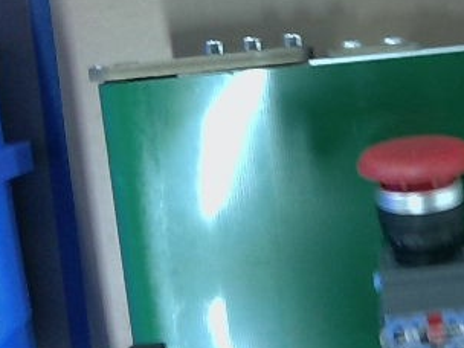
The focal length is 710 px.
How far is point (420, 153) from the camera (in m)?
0.246
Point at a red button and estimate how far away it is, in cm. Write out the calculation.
Location: (408, 162)
Edges: (416, 136), (420, 189)
Size in the image = √((420 - 416)² + (189 - 136)²) = 53 px
Real size ≈ 1.9 cm
Distance = focal length · real size / size in the image = 710 · 1.9 / 53 = 25.5 cm
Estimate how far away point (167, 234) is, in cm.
26.2
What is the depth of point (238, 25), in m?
0.321
